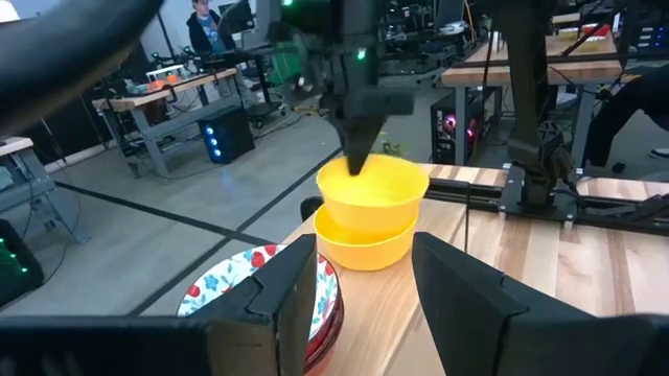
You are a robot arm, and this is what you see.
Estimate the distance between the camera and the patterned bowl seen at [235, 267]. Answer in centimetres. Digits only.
29.1
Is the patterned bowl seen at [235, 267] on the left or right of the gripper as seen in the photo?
left
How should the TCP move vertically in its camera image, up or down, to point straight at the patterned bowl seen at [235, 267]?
down
